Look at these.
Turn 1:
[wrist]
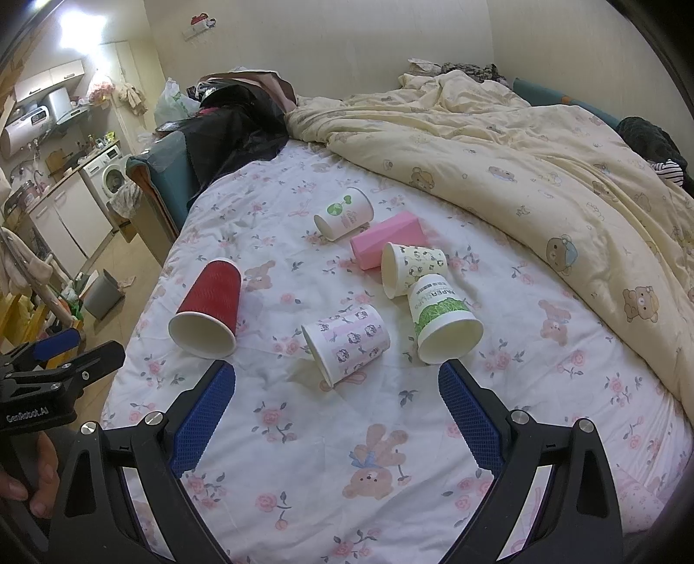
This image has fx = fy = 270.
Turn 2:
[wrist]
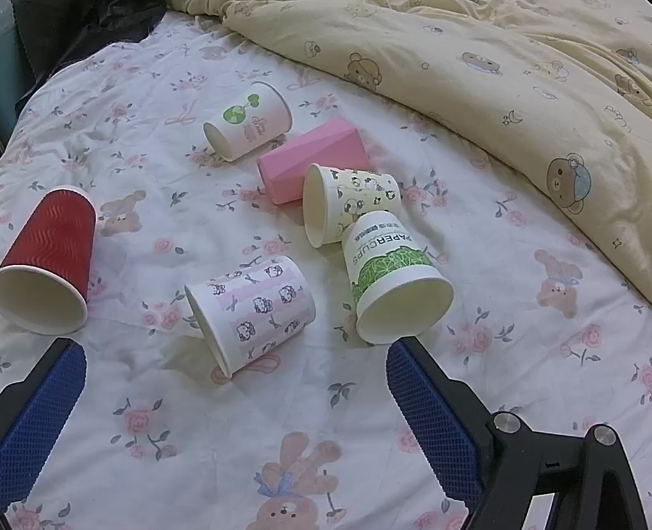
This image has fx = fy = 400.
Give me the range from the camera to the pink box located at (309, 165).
~32.6 cm.
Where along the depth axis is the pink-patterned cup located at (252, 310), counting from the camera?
~23.6 cm.
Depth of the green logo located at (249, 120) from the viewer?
~38.3 cm.
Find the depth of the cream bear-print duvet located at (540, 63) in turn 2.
~43.4 cm.
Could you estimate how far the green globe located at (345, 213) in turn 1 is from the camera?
~40.2 cm.
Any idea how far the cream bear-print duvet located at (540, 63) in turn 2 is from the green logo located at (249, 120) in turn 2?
~40.7 cm.
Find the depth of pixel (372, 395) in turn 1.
~25.3 cm.
